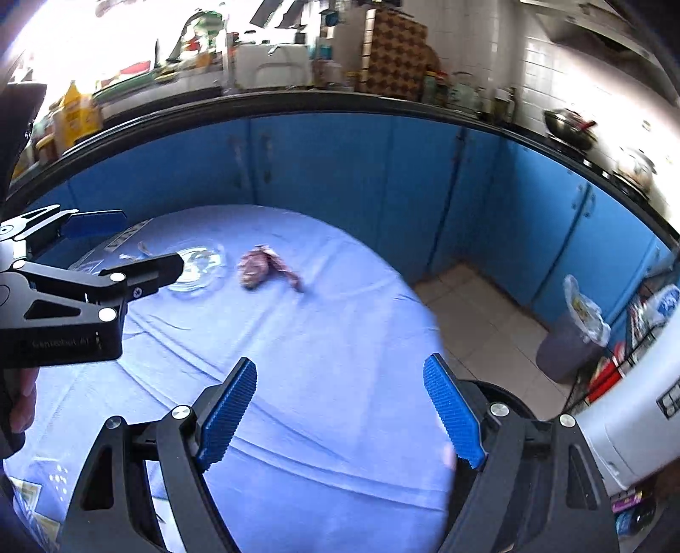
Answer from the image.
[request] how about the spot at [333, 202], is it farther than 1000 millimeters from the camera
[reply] no
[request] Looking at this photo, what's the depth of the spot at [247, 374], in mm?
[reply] 103 millimeters
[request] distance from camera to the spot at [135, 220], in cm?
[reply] 37.4 centimeters
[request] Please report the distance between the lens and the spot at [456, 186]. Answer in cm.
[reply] 88.6 centimeters
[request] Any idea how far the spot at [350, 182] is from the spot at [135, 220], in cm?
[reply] 51.1 centimeters
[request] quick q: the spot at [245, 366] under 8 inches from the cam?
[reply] yes
